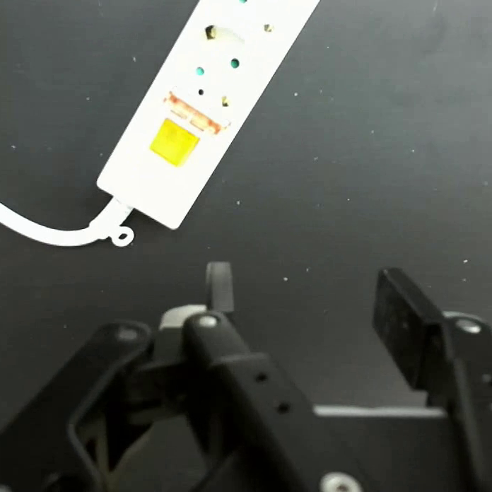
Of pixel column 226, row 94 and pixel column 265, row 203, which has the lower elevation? Pixel column 265, row 203
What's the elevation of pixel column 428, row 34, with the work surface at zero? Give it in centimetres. Approximately 0.0cm
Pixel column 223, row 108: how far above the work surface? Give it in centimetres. Approximately 3.3cm
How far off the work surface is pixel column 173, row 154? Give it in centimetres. Approximately 3.0cm
